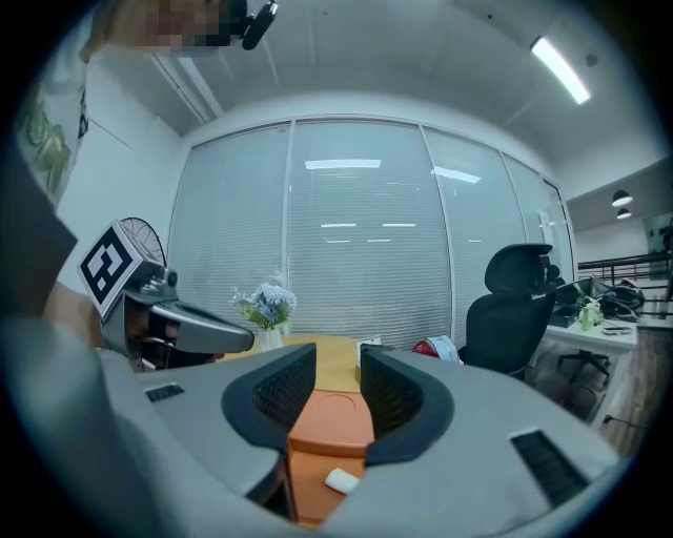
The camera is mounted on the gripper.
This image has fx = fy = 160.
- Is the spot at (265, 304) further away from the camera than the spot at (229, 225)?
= No
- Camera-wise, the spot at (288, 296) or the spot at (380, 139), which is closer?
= spot at (288, 296)
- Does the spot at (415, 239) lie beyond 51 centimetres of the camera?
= Yes
